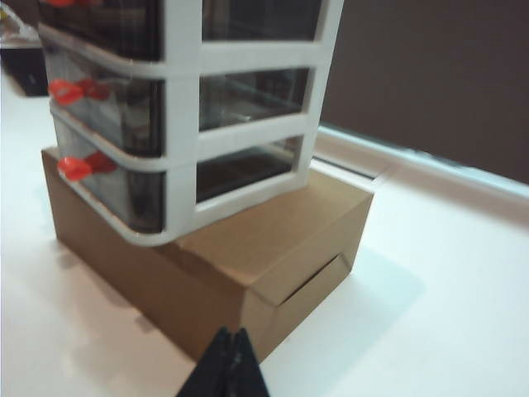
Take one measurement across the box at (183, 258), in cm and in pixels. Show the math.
True size ≈ 25.6 cm
Edge pixels: (71, 249), (347, 273)
Size in pixels = √((347 - 71)² + (273 - 249)²) = 277 px
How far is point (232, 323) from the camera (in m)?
0.23
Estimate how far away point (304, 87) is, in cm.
28.0
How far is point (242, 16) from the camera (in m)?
0.22
